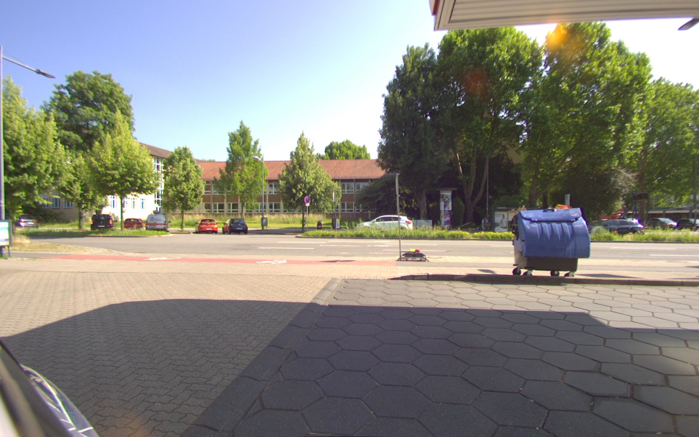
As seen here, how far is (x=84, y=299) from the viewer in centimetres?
691

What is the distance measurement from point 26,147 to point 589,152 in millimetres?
43181

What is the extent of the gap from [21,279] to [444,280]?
10365mm

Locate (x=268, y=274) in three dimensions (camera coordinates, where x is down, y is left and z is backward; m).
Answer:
(1.52, 2.07, -9.90)

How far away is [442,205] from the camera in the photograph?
39095 mm

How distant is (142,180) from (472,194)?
3314cm

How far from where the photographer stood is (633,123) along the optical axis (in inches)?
1357

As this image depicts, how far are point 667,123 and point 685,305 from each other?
55146mm

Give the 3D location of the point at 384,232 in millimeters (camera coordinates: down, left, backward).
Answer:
(1026, -2714, -24390)

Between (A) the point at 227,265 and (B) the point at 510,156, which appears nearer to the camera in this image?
(A) the point at 227,265

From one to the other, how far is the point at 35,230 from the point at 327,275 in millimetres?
34221

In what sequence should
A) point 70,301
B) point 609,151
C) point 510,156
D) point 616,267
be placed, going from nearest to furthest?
point 70,301, point 616,267, point 609,151, point 510,156

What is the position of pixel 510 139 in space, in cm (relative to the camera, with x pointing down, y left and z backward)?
(-851, -1879, -4099)

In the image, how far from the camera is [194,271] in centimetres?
1063

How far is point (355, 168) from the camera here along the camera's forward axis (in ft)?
259

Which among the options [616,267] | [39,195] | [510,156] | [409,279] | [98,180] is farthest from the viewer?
[510,156]

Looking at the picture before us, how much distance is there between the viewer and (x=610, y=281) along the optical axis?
27.7 ft

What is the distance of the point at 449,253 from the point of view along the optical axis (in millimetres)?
17984

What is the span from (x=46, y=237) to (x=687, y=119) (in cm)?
6505

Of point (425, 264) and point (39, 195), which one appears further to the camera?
point (39, 195)

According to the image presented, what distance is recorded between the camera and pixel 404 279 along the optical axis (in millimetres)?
8647

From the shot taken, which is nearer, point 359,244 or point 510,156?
point 359,244

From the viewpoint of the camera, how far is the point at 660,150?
155 feet
